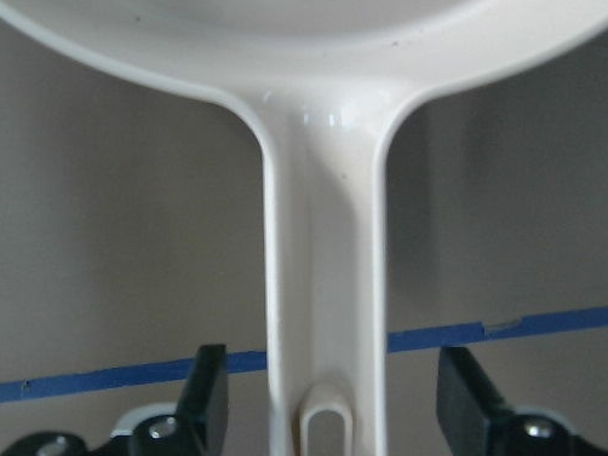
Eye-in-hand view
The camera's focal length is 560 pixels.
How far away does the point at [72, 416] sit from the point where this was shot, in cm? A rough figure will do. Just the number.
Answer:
22
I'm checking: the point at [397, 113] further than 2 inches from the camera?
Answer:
yes
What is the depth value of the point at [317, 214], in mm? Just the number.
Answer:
153
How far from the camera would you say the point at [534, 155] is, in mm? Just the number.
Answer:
200
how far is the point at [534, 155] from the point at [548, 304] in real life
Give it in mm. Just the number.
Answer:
59
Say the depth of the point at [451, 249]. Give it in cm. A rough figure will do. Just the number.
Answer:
21
